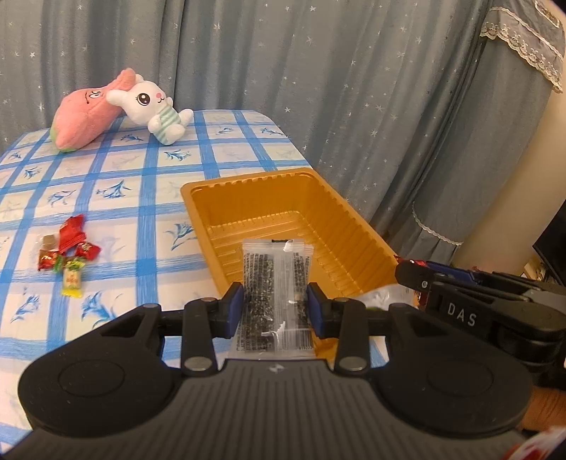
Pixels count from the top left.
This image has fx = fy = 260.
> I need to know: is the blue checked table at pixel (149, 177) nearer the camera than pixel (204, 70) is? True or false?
true
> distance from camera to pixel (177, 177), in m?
It's roughly 0.439m from the lens.
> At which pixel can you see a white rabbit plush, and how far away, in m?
(152, 106), 0.445m
